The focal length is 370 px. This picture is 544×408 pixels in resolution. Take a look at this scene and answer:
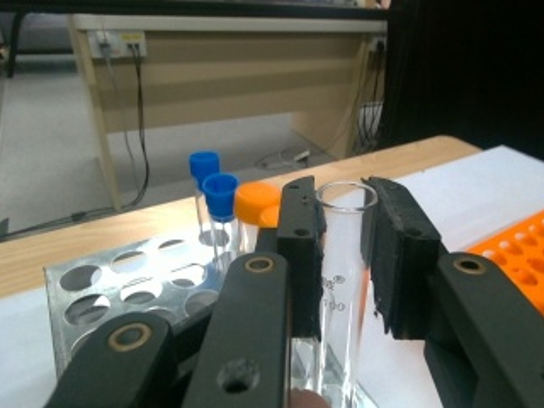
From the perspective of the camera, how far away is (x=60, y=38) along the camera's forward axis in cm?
350.0

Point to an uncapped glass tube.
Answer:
(339, 262)

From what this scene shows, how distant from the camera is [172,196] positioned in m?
1.688

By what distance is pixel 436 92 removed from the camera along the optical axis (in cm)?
135.5

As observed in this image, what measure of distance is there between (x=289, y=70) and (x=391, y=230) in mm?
1663

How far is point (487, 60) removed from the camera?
1156 millimetres

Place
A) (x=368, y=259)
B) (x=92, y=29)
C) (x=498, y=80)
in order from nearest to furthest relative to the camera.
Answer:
1. (x=368, y=259)
2. (x=498, y=80)
3. (x=92, y=29)

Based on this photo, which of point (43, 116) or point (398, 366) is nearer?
point (398, 366)

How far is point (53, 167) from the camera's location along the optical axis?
190.8 centimetres

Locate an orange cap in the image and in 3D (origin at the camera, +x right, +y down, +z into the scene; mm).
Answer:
[254, 203], at (-7, 0, 156)

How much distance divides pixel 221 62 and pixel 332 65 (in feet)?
1.745

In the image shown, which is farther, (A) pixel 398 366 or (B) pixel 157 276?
(A) pixel 398 366

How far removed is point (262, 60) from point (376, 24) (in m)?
0.569

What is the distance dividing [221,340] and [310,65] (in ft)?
5.694

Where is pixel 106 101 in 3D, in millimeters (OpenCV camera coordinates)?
(-585, -366, 1363)

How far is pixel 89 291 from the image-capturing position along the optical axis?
18.4cm

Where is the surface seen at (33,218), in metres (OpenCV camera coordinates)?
(-0.937, 0.057, 1.534)

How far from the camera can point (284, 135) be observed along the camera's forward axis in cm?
235.0

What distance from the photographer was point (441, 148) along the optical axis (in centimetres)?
58.7
